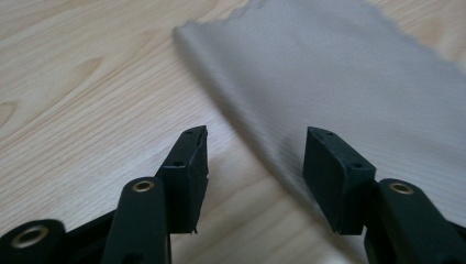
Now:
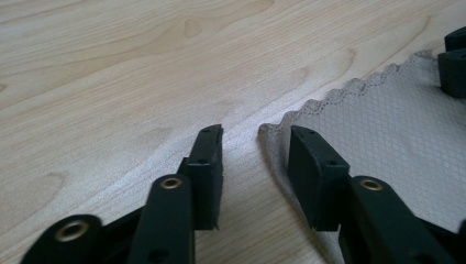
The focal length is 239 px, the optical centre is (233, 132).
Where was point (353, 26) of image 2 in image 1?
out of view
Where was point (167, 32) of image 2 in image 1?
out of view
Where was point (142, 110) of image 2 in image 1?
[77, 48]
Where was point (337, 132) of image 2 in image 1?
[240, 39]
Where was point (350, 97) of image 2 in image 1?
[251, 12]
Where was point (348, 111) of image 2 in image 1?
[249, 23]
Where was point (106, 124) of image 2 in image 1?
[47, 62]
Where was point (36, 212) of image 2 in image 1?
out of view
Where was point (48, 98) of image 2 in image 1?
out of view
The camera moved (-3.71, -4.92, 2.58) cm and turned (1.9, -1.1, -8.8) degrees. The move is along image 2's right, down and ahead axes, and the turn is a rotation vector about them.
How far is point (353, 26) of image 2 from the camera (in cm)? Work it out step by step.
Same point in image 1: out of view, so can't triangulate
Estimated depth ≈ 15.1 cm
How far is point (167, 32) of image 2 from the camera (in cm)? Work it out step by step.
Same point in image 1: out of view, so can't triangulate
Estimated depth ≈ 14.5 cm
